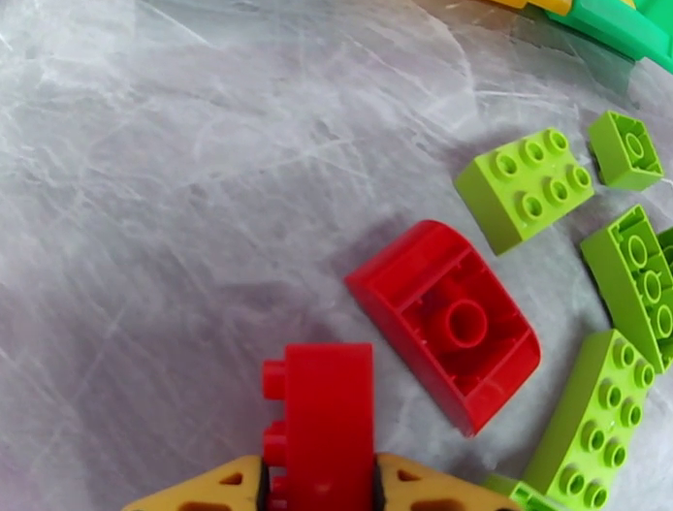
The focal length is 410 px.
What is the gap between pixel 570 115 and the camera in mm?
169

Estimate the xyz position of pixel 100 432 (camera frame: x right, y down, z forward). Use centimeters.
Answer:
(-7.3, 5.5, 10.1)

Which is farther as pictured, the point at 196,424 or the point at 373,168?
the point at 373,168

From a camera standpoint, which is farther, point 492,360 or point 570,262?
point 570,262

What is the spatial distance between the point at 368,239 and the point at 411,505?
0.085 metres

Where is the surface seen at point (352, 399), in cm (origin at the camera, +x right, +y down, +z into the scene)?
(0.4, 3.0, 8.3)

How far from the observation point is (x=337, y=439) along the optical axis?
0.080m

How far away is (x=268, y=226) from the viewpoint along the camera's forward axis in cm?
12.9

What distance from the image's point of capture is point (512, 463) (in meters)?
0.117

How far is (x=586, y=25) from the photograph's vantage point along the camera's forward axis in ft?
0.590

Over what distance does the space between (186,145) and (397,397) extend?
110 mm

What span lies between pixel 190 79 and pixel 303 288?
0.094m

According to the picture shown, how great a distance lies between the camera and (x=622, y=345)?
4.42 inches

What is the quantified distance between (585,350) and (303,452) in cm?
11.4

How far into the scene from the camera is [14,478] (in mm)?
88

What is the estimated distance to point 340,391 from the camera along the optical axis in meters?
0.083

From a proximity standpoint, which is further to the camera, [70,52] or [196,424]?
[70,52]

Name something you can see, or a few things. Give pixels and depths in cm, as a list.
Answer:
- curved red lego (445, 319): 10.6 cm
